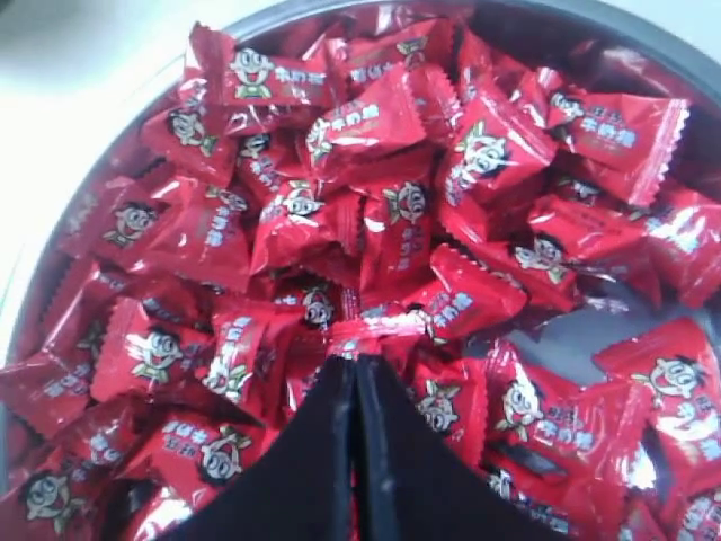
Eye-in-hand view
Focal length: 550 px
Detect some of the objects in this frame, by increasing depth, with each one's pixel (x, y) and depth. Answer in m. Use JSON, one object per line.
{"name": "red wrapped candy", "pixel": [595, 429], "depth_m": 0.148}
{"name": "red wrapped candy", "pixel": [682, 228], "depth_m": 0.149}
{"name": "red wrapped candy", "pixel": [496, 147], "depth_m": 0.150}
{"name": "red wrapped candy", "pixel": [635, 136], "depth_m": 0.151}
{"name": "red wrapped candy", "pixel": [465, 298], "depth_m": 0.152}
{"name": "red wrapped candy", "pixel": [675, 360], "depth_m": 0.152}
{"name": "round metal bowl", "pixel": [616, 50], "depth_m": 0.154}
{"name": "red wrapped candy", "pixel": [451, 398], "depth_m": 0.156}
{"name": "red wrapped candy", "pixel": [195, 455], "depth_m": 0.156}
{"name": "red wrapped candy", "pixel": [384, 120], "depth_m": 0.156}
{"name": "red wrapped candy", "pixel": [254, 338], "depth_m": 0.160}
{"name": "red wrapped candy", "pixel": [142, 353], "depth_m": 0.161}
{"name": "red wrapped candy", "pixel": [295, 225], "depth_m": 0.162}
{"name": "red wrapped candy", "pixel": [47, 390], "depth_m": 0.163}
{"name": "red wrapped candy", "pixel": [205, 240], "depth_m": 0.166}
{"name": "red wrapped candy", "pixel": [364, 61], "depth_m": 0.171}
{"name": "red wrapped candy", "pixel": [193, 138], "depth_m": 0.177}
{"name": "red wrapped candy", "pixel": [124, 220], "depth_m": 0.179}
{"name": "red wrapped candy", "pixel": [265, 161], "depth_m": 0.180}

